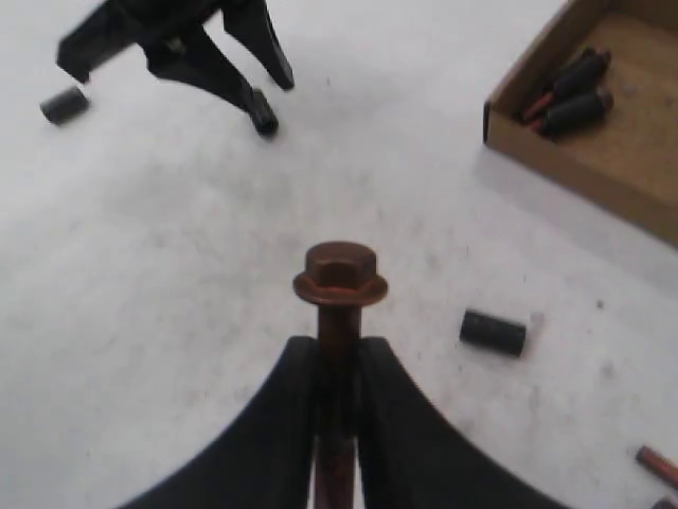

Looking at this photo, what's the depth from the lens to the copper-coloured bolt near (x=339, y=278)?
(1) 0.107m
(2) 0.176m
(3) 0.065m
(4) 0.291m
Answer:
(1)
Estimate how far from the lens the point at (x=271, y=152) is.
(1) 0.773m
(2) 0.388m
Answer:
(2)
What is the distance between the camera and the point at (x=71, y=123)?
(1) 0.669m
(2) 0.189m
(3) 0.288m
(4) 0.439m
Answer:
(4)
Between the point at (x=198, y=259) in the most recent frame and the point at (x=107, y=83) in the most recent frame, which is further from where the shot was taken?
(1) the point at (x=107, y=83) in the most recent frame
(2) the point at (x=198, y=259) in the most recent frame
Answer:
(1)
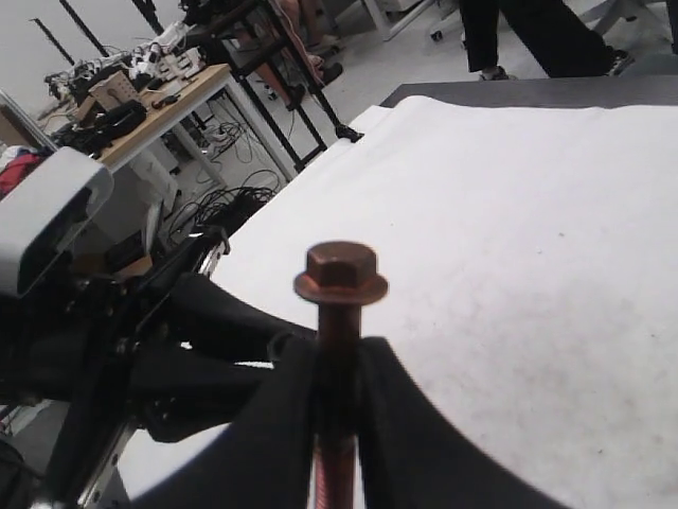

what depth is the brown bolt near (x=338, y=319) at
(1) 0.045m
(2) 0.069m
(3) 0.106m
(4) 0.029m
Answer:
(3)
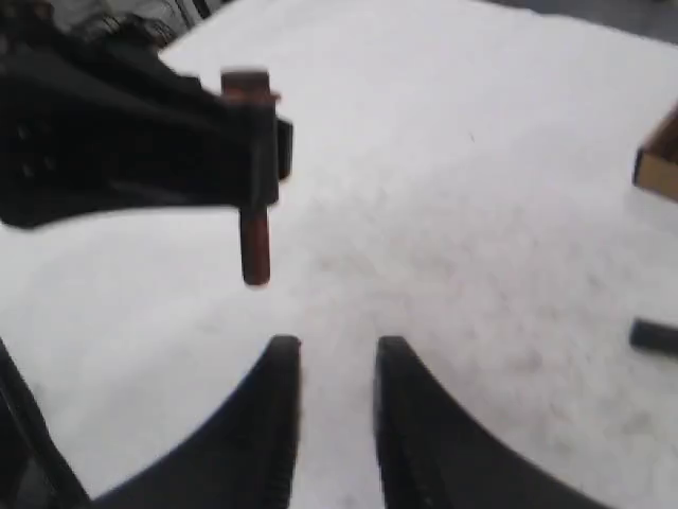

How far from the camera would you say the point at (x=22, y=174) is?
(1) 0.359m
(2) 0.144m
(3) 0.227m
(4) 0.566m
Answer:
(2)
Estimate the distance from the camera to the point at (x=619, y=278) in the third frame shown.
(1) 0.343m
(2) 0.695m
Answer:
(1)
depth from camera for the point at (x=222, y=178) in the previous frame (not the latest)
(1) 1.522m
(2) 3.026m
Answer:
(2)
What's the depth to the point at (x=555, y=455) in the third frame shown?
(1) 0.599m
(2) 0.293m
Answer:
(2)
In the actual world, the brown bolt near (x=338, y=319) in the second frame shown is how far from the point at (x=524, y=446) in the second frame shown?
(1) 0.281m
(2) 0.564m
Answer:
(1)
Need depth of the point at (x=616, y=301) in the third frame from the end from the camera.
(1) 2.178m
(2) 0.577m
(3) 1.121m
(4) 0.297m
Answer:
(4)
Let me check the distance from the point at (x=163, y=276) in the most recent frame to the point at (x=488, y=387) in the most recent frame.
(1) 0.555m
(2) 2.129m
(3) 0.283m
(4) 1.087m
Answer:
(3)
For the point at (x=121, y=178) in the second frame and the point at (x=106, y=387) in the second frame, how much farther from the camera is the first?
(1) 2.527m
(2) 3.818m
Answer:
(1)
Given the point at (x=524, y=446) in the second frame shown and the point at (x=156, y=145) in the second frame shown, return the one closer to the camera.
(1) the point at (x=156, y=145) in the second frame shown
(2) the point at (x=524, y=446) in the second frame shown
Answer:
(2)
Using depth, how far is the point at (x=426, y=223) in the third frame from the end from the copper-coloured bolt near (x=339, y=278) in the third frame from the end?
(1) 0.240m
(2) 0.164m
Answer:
(1)
